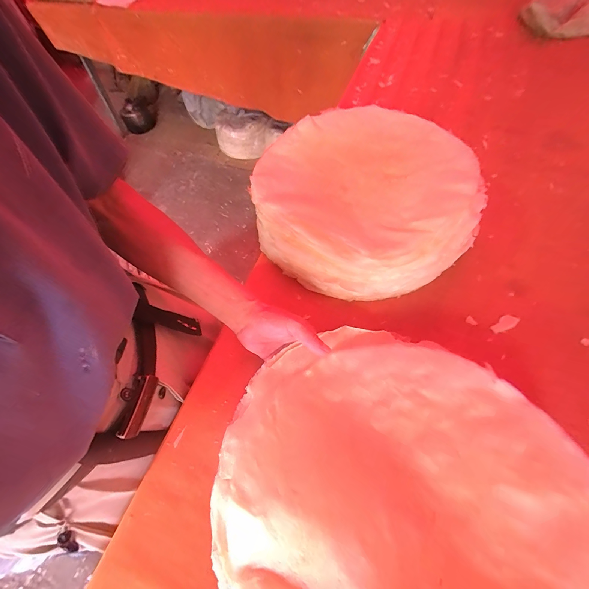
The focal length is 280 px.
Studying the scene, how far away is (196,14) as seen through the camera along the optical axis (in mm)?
1392

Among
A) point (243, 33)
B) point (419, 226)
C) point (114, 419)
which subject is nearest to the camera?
point (114, 419)

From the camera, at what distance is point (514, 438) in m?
0.302

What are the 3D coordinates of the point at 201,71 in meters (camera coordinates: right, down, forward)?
(-0.460, -1.103, 1.390)

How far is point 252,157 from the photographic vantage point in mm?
1698

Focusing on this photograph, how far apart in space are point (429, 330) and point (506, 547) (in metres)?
0.243

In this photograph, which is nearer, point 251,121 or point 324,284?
point 324,284

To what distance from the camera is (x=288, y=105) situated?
51.13 inches

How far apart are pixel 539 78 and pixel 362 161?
52.4cm

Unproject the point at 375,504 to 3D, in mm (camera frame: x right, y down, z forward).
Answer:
(86, 224, 300)

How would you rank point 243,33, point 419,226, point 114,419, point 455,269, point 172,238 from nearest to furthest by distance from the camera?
point 114,419, point 172,238, point 419,226, point 455,269, point 243,33

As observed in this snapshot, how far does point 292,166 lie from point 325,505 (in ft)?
1.691

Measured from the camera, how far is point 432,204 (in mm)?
429

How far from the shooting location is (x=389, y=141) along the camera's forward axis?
1.682 ft

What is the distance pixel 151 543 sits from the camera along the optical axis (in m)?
0.318

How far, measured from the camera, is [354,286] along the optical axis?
1.419 feet

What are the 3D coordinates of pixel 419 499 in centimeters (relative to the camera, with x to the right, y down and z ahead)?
(13.4, 21.9, 30.0)

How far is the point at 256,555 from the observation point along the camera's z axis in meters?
0.294

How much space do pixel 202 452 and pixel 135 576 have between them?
0.424 feet

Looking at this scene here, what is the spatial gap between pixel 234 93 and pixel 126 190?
1.342m

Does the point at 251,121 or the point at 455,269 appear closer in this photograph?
the point at 455,269

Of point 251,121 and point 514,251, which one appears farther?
point 251,121

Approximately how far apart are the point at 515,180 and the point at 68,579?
163.0 cm
